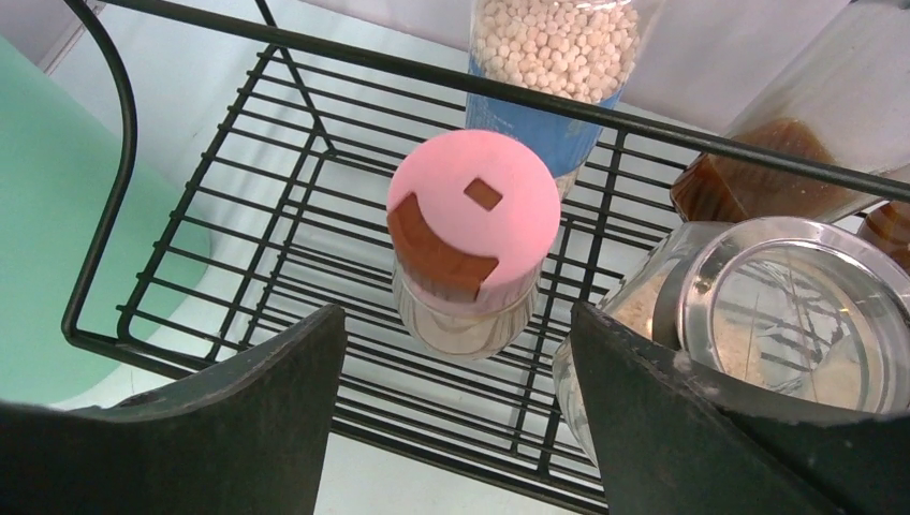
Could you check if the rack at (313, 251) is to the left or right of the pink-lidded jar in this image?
Left.
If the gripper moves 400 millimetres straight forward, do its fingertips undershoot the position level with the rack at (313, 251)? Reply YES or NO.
NO.
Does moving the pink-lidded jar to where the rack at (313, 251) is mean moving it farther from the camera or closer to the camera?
Farther.
